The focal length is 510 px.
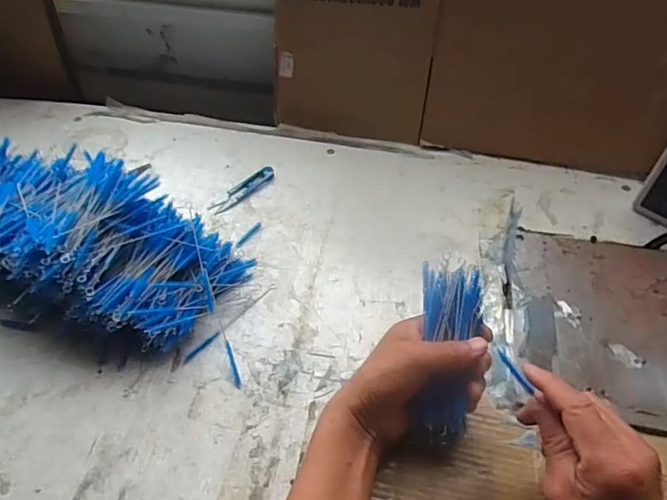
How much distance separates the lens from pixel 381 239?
24.86 inches

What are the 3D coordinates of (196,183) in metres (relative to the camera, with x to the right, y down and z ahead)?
(-0.189, -0.090, 0.694)

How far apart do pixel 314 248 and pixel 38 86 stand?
107.3 cm

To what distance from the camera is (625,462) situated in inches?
13.01

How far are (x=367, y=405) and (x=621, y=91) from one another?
570mm

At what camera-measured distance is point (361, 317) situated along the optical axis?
1.807ft

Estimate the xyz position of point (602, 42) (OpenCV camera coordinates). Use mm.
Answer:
(344, -266, 694)

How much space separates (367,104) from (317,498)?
560 mm

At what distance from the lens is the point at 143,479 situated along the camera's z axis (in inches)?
16.77

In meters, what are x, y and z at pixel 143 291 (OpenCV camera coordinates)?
(-0.185, 0.040, 0.487)

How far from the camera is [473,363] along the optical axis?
42.2 centimetres

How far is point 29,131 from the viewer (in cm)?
76.1

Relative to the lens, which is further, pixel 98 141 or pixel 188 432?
pixel 98 141

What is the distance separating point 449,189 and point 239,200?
0.917 feet

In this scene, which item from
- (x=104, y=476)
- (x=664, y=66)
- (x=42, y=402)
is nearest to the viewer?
(x=104, y=476)

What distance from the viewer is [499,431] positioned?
1.532ft

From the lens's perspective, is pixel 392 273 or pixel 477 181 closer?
pixel 392 273

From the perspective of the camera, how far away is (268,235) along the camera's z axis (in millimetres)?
625

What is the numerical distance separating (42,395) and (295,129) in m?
0.485

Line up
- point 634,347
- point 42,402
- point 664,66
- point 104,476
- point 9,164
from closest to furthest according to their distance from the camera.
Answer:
1. point 104,476
2. point 42,402
3. point 634,347
4. point 9,164
5. point 664,66

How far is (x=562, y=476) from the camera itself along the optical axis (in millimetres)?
360

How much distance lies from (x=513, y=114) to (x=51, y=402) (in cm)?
67.9

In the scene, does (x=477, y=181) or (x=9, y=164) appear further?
(x=477, y=181)
